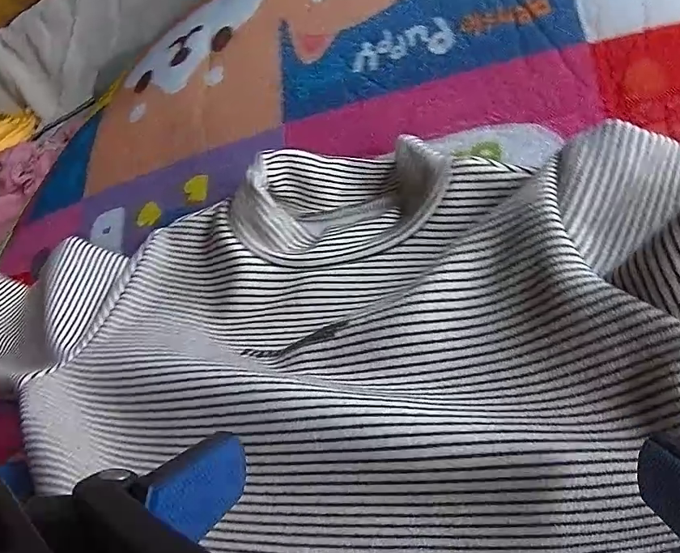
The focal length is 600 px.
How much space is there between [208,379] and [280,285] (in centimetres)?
6.5

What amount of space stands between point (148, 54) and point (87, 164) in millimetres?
113

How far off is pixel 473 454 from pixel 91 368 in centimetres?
20.2

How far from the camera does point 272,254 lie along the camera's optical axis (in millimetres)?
300

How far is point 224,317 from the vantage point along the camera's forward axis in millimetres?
293

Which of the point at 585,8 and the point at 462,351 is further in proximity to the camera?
the point at 585,8

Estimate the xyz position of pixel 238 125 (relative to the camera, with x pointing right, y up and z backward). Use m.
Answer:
(-0.071, 0.102, -0.402)

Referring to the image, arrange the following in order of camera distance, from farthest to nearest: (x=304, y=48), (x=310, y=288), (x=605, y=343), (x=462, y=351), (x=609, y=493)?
(x=304, y=48), (x=310, y=288), (x=462, y=351), (x=605, y=343), (x=609, y=493)

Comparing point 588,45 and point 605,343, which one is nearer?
point 605,343

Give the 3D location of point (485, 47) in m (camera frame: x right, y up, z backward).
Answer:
(0.080, 0.133, -0.324)

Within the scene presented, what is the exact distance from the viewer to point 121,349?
0.285 m

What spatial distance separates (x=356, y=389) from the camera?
0.697 ft

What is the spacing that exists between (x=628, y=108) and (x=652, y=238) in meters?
0.135

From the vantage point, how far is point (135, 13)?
1133 millimetres

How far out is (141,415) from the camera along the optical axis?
25.4cm

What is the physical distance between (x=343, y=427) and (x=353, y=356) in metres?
0.038

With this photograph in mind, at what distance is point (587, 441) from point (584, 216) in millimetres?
86

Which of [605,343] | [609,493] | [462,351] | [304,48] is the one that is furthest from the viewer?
[304,48]

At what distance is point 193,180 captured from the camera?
0.410 meters

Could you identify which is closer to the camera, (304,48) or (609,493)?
(609,493)

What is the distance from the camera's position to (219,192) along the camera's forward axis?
0.396m

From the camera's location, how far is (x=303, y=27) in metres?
0.393

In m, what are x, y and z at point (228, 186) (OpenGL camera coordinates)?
(-0.074, 0.059, -0.393)
